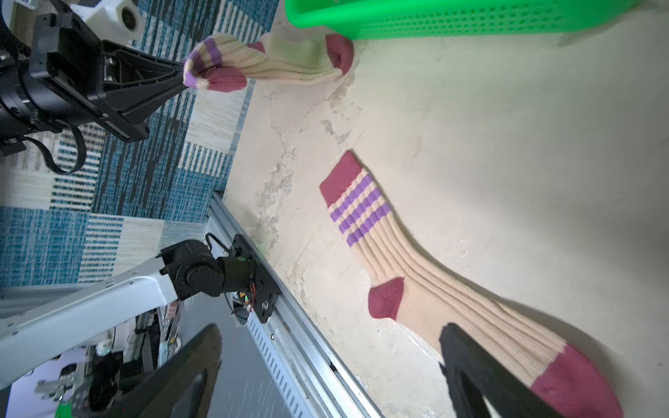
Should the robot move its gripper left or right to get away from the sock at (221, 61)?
right
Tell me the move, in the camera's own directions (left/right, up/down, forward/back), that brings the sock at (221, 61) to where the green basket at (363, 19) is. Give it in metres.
right: 0.147 m, then up: 0.031 m, then back: 0.014 m
